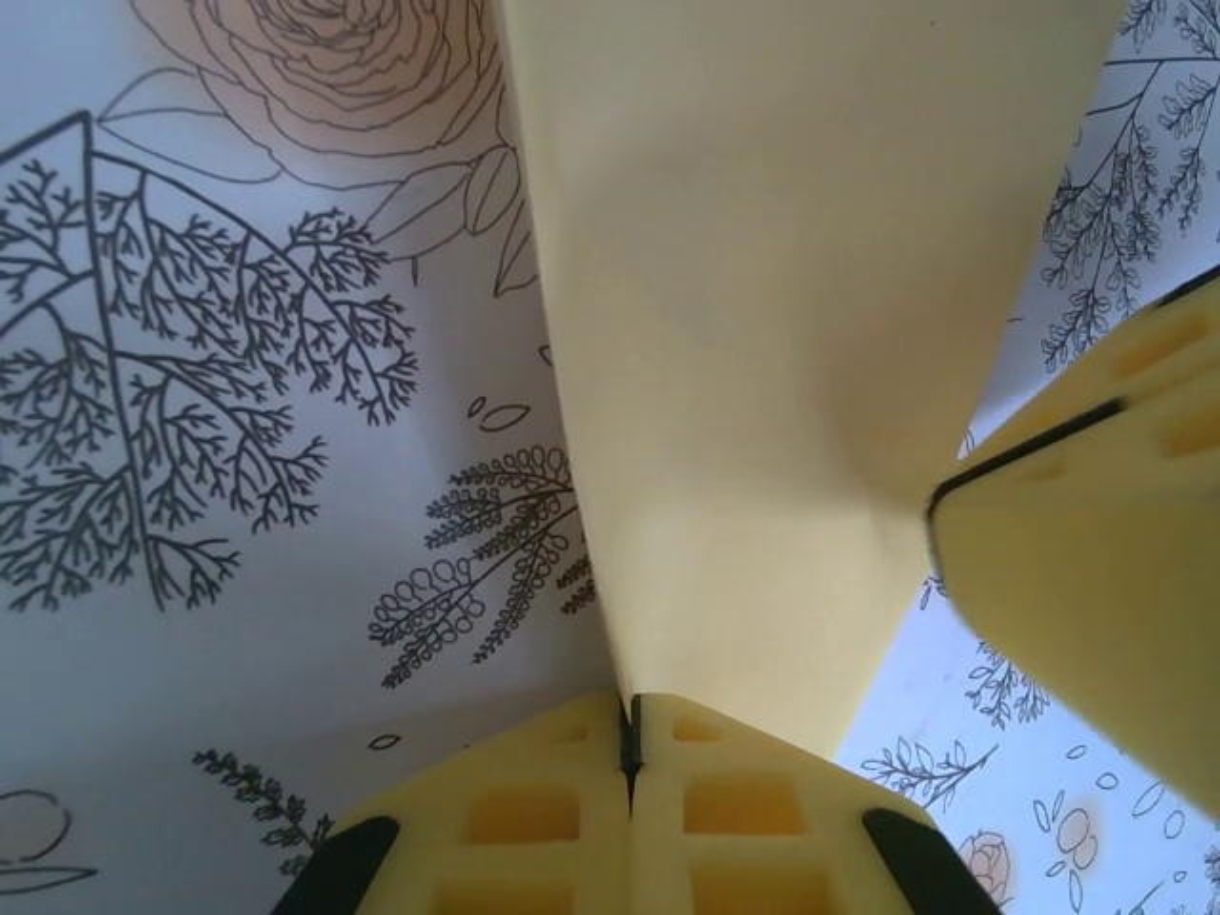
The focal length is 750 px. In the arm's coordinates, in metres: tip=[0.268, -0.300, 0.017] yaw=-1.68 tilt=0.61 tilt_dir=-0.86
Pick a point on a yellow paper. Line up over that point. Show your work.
Yellow paper: at (790, 199)
Where the gripper would land: (621, 723)
Error right in the image ~ 0.024 m
Error up in the image ~ 0.069 m
Image right, in the arm's axes = (cos(yaw), sin(yaw)) = (cos(-1.68), sin(-1.68)) = (-0.109, -0.994)
Image up, in the arm's axes = (-sin(yaw), cos(yaw)) = (0.994, -0.109)
Move = error right * image right + error up * image up = 0.024 * (-0.109, -0.994) + 0.069 * (0.994, -0.109) = (0.066, -0.031) m
New position = tip + move = (0.268, -0.300) + (0.066, -0.031) = (0.334, -0.331) m
Distance to move = sqrt(0.066**2 + (-0.031)**2) = 0.073 m
Lined up before the move (within 0.02 m)? 0.073 >= 0.02, so no
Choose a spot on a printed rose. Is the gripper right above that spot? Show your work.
Printed rose: at (357, 90)
Where the gripper would land: (621, 723)
Error right in the image ~ -0.031 m
Error up in the image ~ 0.074 m
Image right, in the arm's axes = (cos(yaw), sin(yaw)) = (cos(-1.68), sin(-1.68)) = (-0.109, -0.994)
Image up, in the arm's axes = (-sin(yaw), cos(yaw)) = (0.994, -0.109)
Move = error right * image right + error up * image up = -0.031 * (-0.109, -0.994) + 0.074 * (0.994, -0.109) = (0.077, 0.023) m
New position = tip + move = (0.268, -0.300) + (0.077, 0.023) = (0.345, -0.277) m
Distance to move = sqrt(0.077**2 + 0.023**2) = 0.080 m
Lined up (within 0.02 m)? 0.080 >= 0.02, so no
